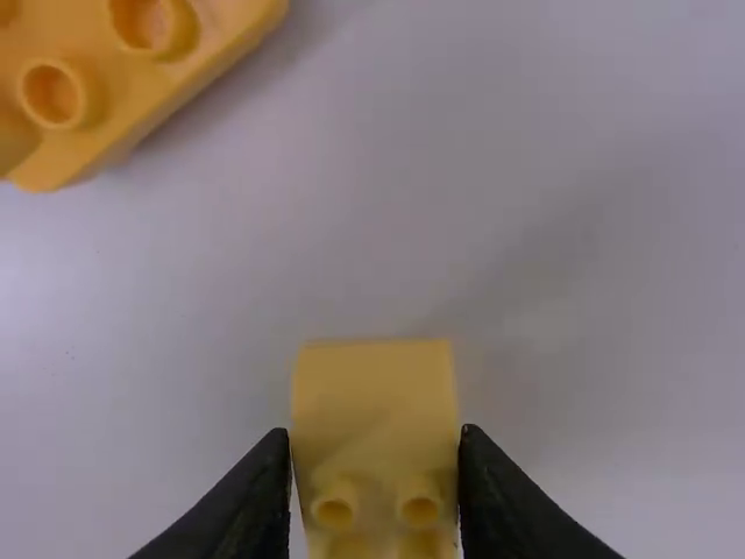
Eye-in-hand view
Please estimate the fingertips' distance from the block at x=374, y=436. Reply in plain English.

Measured at the fingertips, my distance to the block at x=374, y=436 is 1.5cm.

